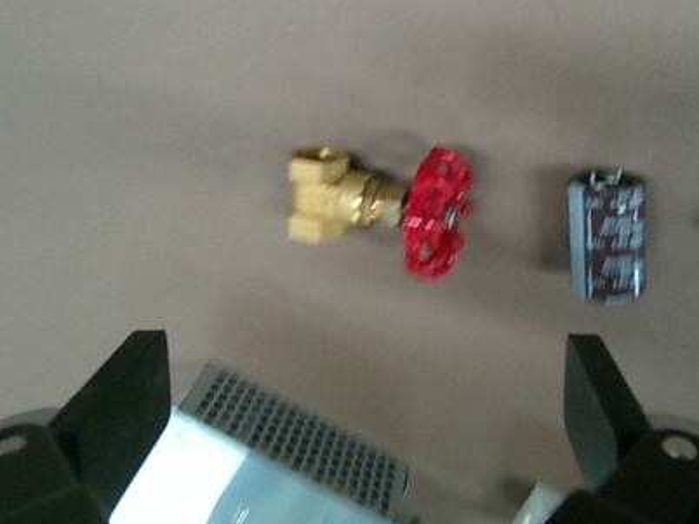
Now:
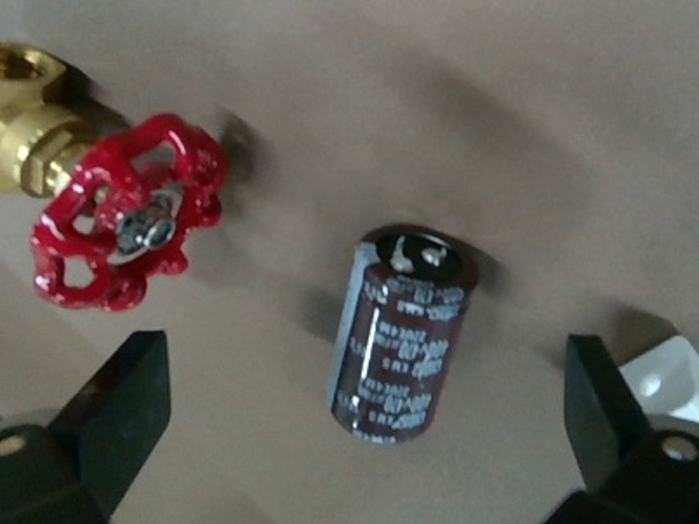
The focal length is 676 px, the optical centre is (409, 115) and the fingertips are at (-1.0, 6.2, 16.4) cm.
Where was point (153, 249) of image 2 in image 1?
[451, 231]
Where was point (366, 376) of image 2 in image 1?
[604, 259]
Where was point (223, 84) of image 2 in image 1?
[447, 125]
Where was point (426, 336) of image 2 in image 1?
[631, 220]
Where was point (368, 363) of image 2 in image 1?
[603, 251]
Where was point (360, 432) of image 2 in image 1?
[611, 298]
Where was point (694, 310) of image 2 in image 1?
out of view
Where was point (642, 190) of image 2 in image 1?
out of view
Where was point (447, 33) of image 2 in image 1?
[574, 51]
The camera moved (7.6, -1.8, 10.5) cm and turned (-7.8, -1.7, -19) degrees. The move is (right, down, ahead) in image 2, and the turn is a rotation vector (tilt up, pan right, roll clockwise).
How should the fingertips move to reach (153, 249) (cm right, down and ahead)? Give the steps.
In image 1: (451, 231)
Lens distortion: small
Corrected for the turn = (451, 231) rotated by (7.8, 1.7, 19) degrees = (446, 150)
Parallax in x = 446 - 153 = 293 px
Pixels from centre = 446 - 409 = 37 px
Depth = (focal length · move right - pixels from centre · move ahead) / parallax = (676 · 7.6 - 37 · 10.5) / 293 = (5137.6 - 388.5) / 293 = 4749.1 / 293 = 16.2 cm
Right of the camera = (x - centre x) · depth / focal length = (153 - 409) · 16.2 / 676 = -6.1 cm
Down from the camera = (y - centre y) · depth / focal length = (249 - 115) · 16.2 / 676 = 3.2 cm
From the fingertips = (right, down, depth) - fingertips = (-6.1, 3.2, 16.2) - (-1.0, 6.2, 16.4) = (-5.1, -3.0, -0.2) cm
Between the fingers? no
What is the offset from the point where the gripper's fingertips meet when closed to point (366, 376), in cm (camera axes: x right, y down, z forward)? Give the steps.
In image 1: (604, 259)
Lens distortion: small
Corrected for the turn = (604, 259) rotated by (7.8, 1.7, 19) degrees = (579, 225)
Parallax in x = 579 - 366 = 213 px
Pixels from centre = 579 - 409 = 170 px
Depth = (focal length · move right - pixels from centre · move ahead) / parallax = (676 · 7.6 - 170 · 10.5) / 213 = (5137.6 - 1785) / 213 = 3352.6 / 213 = 15.7 cm
Right of the camera = (x - centre x) · depth / focal length = (366 - 409) · 15.7 / 676 = -1.0 cm
Down from the camera = (y - centre y) · depth / focal length = (376 - 115) · 15.7 / 676 = 6.1 cm
From the fingertips = (right, down, depth) - fingertips = (-1.0, 6.1, 15.7) - (-1.0, 6.2, 16.4) = (0.0, -0.1, -0.7) cm
Between the fingers? yes
